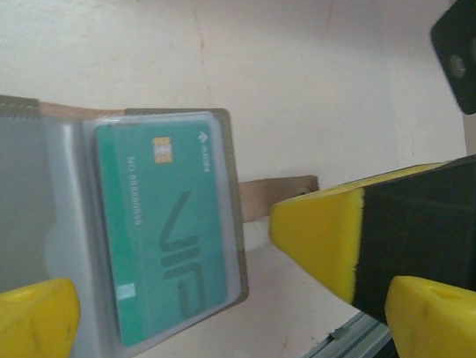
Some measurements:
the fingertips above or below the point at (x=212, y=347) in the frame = Above.
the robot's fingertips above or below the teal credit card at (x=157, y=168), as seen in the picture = Below.
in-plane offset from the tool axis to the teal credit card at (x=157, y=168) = Left 3.1 cm; up 0.6 cm.
